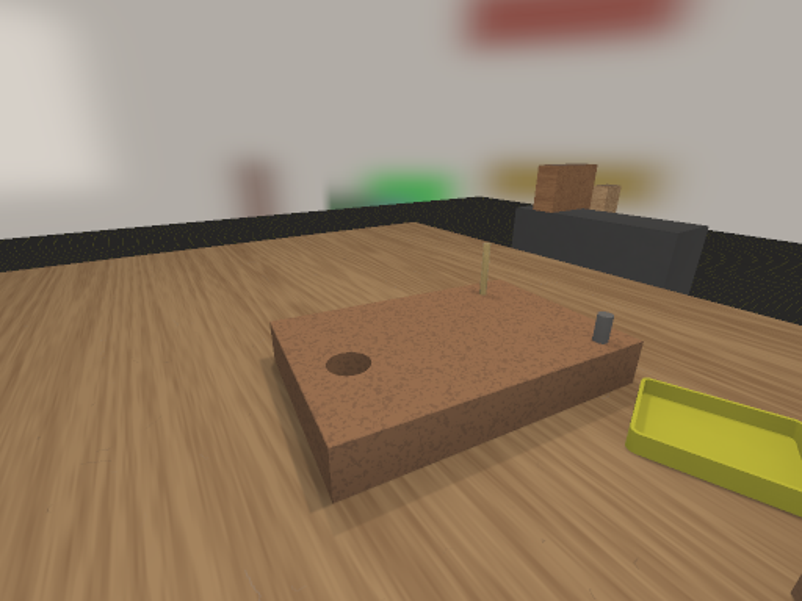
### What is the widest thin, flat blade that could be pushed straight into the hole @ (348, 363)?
27 mm

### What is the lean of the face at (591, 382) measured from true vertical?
0°

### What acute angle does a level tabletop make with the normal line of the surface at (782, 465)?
90°

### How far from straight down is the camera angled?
68°

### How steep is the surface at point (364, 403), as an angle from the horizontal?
0°

